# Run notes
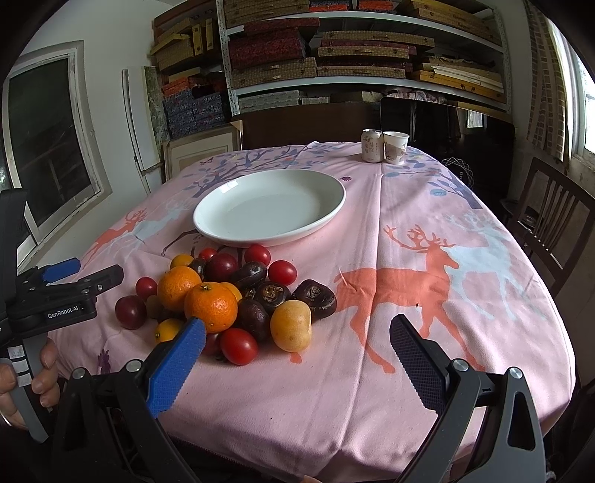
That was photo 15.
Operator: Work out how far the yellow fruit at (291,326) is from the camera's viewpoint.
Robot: 17.0 cm
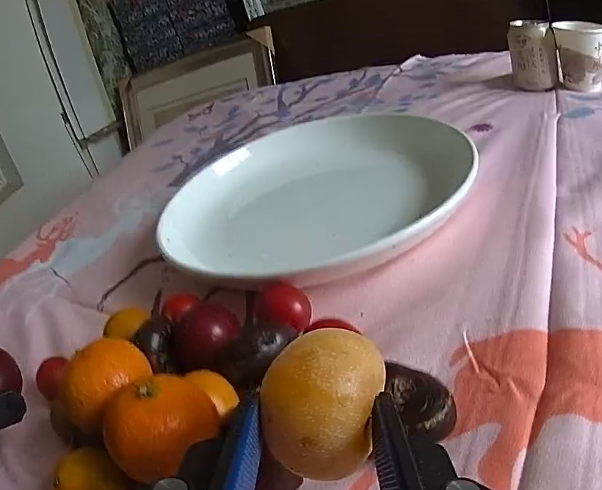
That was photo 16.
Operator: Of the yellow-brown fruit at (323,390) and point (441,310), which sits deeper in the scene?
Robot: point (441,310)
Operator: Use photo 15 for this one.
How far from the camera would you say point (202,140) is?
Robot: 132.9 cm
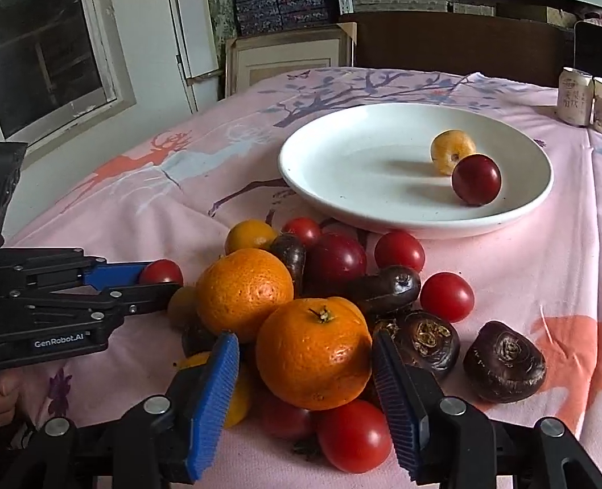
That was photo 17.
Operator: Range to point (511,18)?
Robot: 97.1 cm
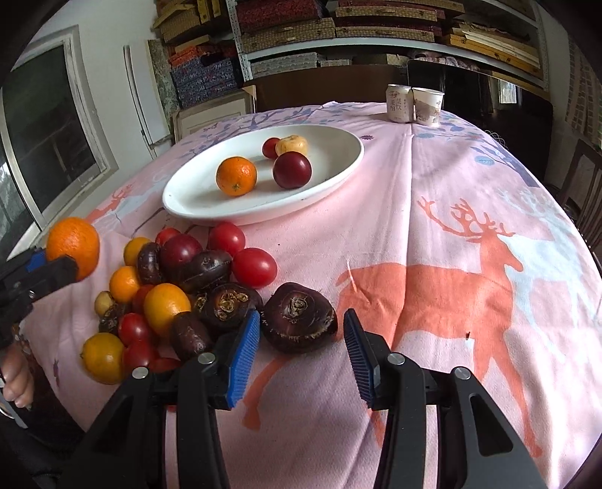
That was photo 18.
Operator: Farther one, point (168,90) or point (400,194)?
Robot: point (168,90)
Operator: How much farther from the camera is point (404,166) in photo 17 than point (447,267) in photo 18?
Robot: 18.6 cm
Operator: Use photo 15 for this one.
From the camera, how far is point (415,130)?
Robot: 104.7 cm
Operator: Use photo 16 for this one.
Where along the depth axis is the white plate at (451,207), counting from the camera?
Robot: 26.1 cm
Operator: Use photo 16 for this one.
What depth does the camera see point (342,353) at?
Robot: 12.0 cm
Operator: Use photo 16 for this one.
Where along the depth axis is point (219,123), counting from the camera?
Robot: 73.6 cm
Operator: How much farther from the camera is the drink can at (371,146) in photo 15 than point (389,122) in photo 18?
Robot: 12.7 cm
